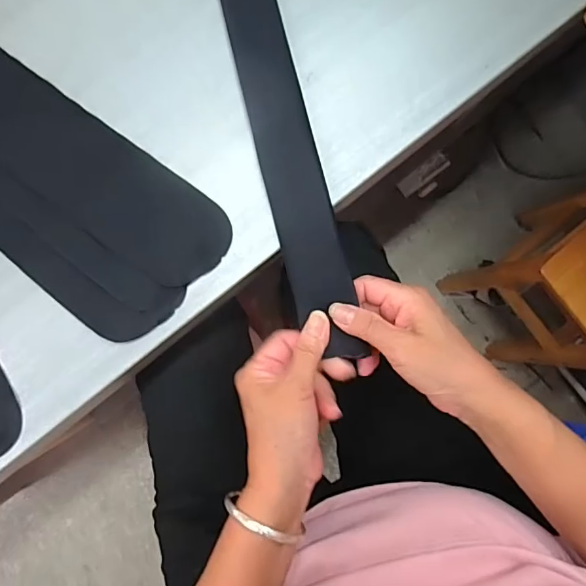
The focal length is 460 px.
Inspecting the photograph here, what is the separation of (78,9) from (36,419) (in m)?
0.343

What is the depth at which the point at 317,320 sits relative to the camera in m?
0.363

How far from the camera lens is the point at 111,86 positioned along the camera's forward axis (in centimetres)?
38.1

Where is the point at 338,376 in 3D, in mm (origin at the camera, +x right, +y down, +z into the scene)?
(36, 65, 370)

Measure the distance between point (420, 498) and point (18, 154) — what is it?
43.0 cm

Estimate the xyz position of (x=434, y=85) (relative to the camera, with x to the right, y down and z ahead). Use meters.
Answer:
(0.121, -0.179, 0.395)

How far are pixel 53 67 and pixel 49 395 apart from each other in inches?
10.56

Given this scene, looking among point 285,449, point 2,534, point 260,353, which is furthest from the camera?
point 2,534

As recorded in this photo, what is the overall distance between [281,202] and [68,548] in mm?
1033

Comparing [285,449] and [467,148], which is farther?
[467,148]

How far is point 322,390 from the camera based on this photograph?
0.366 metres

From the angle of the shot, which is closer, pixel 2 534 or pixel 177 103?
pixel 177 103

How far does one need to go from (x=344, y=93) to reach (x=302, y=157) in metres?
0.072

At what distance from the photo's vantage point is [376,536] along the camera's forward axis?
0.368m

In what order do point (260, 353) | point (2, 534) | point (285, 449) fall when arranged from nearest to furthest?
point (285, 449)
point (260, 353)
point (2, 534)

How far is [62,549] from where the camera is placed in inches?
40.57

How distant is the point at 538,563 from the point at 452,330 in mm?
170

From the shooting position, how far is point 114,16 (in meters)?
0.390

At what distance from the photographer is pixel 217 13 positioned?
1.285ft

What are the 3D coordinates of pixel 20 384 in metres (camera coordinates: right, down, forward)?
(-0.211, 0.070, 0.357)

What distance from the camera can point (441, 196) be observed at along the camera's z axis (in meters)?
1.139

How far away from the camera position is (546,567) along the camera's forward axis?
0.329 metres
